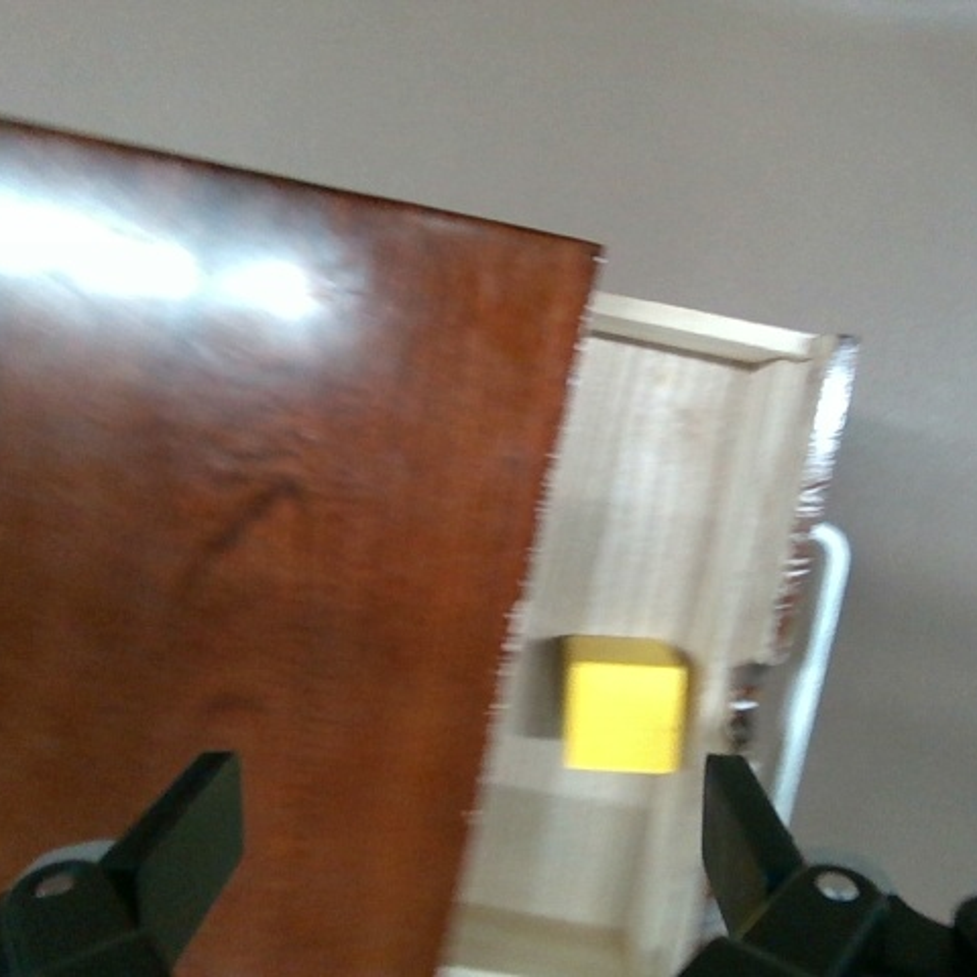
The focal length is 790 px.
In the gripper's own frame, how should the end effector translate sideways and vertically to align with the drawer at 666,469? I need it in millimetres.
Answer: 82 millimetres right, 56 millimetres up
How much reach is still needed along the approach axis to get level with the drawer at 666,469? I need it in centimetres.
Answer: roughly 23.3 centimetres
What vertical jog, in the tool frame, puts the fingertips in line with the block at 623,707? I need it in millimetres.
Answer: 48 millimetres down
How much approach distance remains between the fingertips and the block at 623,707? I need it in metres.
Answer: roughly 0.184 metres
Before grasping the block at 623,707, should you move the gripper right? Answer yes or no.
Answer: yes
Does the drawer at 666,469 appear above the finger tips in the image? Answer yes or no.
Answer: yes
